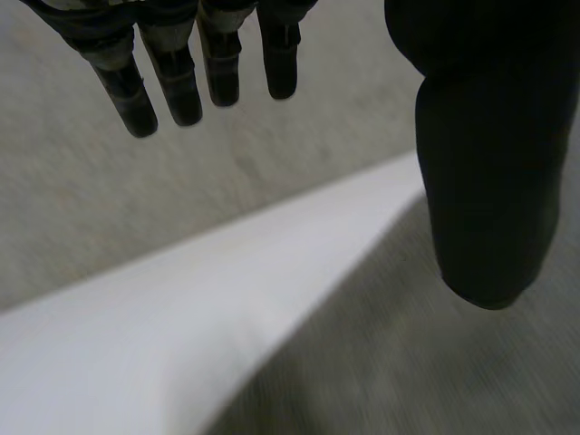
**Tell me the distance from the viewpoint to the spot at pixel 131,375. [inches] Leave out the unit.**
16.3

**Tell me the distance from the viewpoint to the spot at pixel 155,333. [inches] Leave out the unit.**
18.7

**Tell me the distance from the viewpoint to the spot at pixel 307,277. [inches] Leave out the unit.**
19.9

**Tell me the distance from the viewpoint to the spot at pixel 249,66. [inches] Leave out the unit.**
27.4

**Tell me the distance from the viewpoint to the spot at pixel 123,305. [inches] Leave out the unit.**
21.8

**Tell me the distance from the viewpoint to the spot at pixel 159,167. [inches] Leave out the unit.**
26.5

